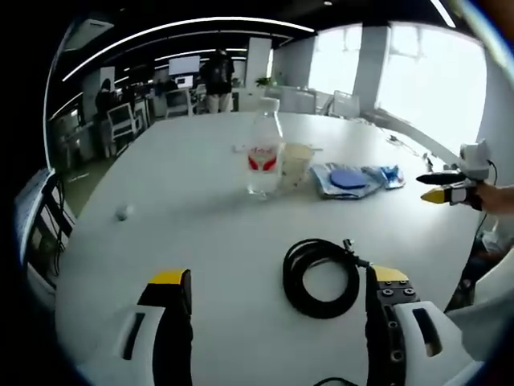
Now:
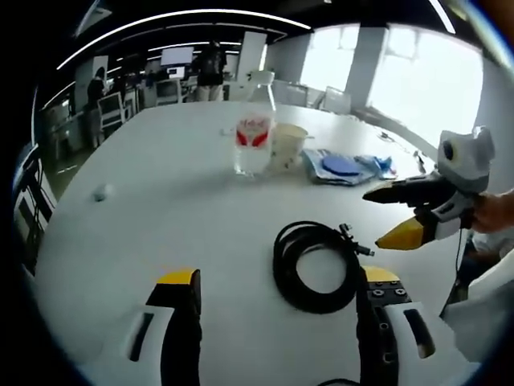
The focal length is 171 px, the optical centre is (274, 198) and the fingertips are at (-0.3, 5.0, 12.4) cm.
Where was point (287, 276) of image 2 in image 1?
[295, 287]
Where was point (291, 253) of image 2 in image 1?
[298, 267]
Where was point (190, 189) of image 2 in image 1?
[207, 209]
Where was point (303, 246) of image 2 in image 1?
[310, 260]
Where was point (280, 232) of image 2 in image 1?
[289, 250]
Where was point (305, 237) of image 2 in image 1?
[312, 252]
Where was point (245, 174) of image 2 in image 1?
[257, 193]
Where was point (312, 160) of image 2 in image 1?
[319, 176]
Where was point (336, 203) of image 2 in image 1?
[342, 218]
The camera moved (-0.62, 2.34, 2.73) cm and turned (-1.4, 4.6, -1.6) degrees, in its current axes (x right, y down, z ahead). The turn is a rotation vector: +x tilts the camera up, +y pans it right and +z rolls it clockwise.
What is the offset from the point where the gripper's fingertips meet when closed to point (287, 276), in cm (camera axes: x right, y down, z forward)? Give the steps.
Match in image 1: (295, 287)
Lens distortion: small
Corrected for the turn = (295, 287) rotated by (1.4, -4.6, 1.6) degrees = (279, 282)
Shift in x = 279 - 287 = -8 px, too small to triangulate
Estimated depth ~ 16.1 cm
Right of the camera ~ 1.3 cm
Down from the camera ~ 7.9 cm
From the fingertips = (right, down, depth) - fingertips = (1.3, 7.9, 16.1) - (-0.3, 5.0, 12.4) = (1.6, 2.9, 3.7) cm
Between the fingers? no
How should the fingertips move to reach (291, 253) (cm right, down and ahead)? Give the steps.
Match in image 1: (298, 267)
Lens distortion: small
Corrected for the turn = (298, 267) rotated by (1.4, -4.6, 1.6) degrees = (282, 262)
Shift in x = 282 - 291 = -9 px, too small to triangulate
Estimated depth ~ 18.2 cm
Right of the camera ~ 1.9 cm
Down from the camera ~ 6.1 cm
From the fingertips = (right, down, depth) - fingertips = (1.9, 6.1, 18.2) - (-0.3, 5.0, 12.4) = (2.2, 1.1, 5.8) cm
Between the fingers? no
